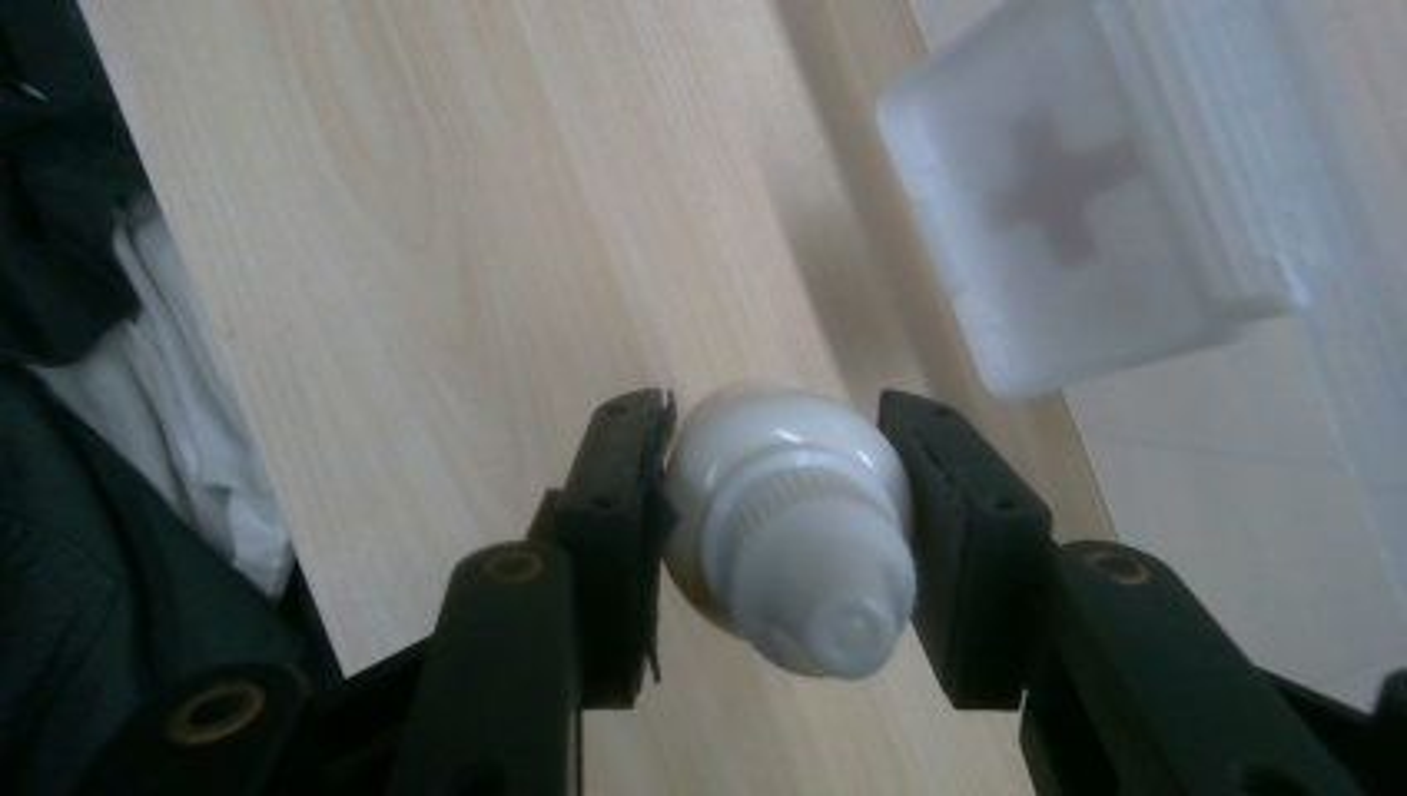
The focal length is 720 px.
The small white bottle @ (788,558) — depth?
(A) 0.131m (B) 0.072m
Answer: (B)
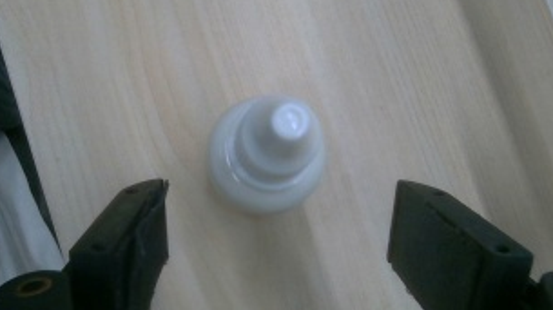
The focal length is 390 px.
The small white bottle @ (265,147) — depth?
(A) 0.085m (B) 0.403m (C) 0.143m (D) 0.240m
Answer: (C)
